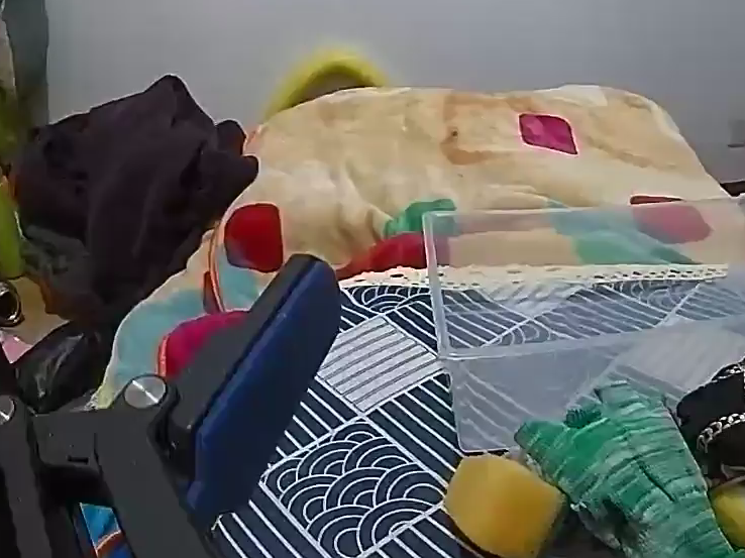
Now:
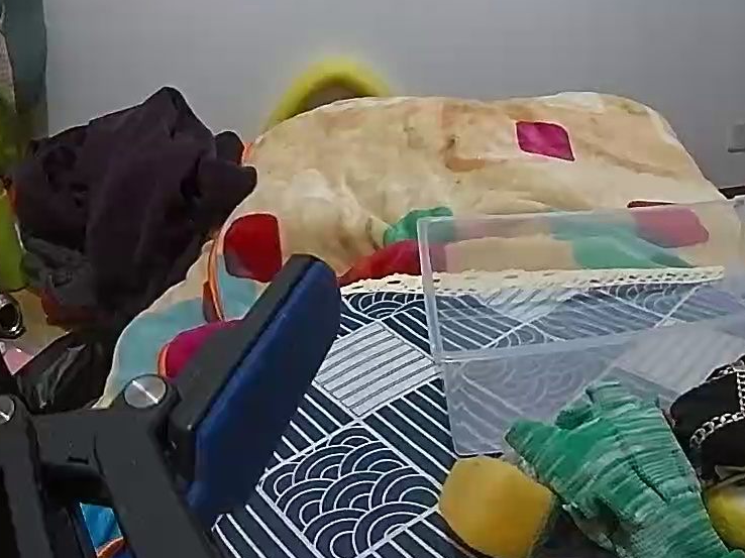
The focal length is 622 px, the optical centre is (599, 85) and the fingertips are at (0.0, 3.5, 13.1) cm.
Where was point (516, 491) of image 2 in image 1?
[523, 489]
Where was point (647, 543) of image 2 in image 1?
[654, 542]
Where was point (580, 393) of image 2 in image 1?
[586, 391]
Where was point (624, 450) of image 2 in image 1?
[632, 450]
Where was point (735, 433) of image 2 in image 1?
[742, 433]
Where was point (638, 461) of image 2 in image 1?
[646, 461]
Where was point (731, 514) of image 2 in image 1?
[737, 513]
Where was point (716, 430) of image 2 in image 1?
[723, 430]
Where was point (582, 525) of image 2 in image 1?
[590, 524]
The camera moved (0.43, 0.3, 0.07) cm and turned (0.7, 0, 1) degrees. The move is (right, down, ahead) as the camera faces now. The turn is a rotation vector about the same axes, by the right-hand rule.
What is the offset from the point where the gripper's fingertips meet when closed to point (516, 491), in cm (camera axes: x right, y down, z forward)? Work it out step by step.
In image 1: (523, 489)
Lens distortion: too large to triangulate
Depth by eye ≈ 19.3 cm
Right of the camera ≈ -3.0 cm
Down from the camera ≈ 15.0 cm
From the fingertips = (right, down, depth) - fingertips = (-3.0, 15.0, 19.3) - (0.0, 3.5, 13.1) = (-3.0, 11.5, 6.2) cm
Is that point where the fingertips would close? no
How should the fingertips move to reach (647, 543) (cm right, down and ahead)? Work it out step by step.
In image 1: (654, 542)
Lens distortion: too large to triangulate
Depth by eye ≈ 18.3 cm
Right of the camera ≈ 1.8 cm
Down from the camera ≈ 16.9 cm
From the fingertips = (right, down, depth) - fingertips = (1.8, 16.9, 18.3) - (0.0, 3.5, 13.1) = (1.8, 13.4, 5.2) cm
Is that point where the fingertips would close? no
